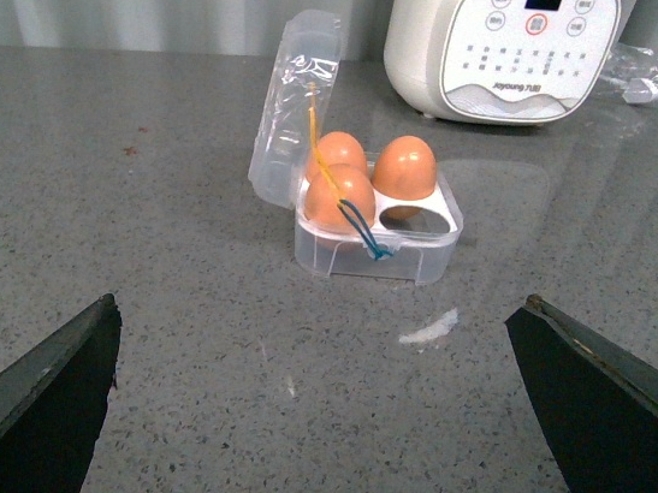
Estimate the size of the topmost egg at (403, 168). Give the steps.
True size ≈ 3.8 cm
Edges: (374, 168), (436, 168)
Size in pixels = 436 − 374 = 62 px
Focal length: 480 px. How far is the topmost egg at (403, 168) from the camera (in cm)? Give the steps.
Distance from the camera = focal length × true size ÷ size in pixels = 480 × 3.8 ÷ 62 = 29.4 cm
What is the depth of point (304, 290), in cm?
27.6
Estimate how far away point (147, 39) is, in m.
0.707
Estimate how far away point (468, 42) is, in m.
0.432
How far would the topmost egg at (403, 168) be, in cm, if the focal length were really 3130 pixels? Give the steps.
Distance from the camera = focal length × true size ÷ size in pixels = 3130 × 3.8 ÷ 62 = 191.8 cm
